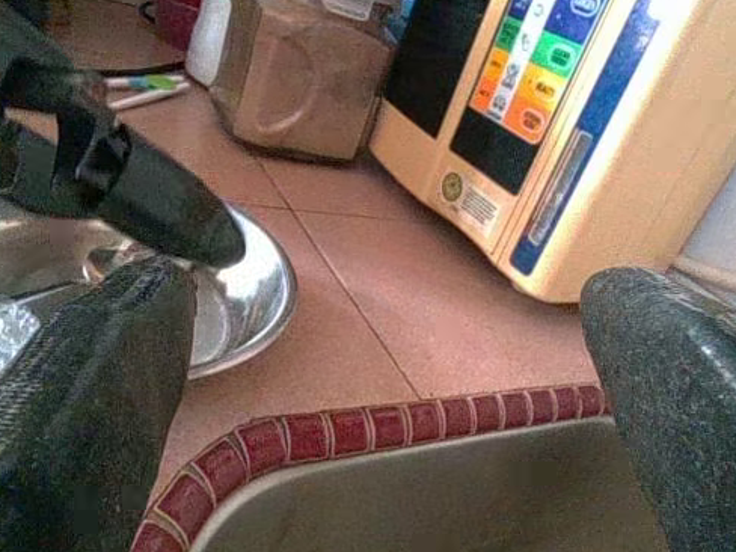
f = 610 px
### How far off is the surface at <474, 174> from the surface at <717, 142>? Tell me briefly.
They're about 5.8 in apart.

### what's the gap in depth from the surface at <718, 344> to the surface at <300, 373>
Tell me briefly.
Around 8.1 in deeper.

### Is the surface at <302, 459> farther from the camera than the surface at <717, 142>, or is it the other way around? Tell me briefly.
The surface at <717, 142> lies farther out.

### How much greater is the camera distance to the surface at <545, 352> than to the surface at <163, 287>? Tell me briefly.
10.9 in farther.

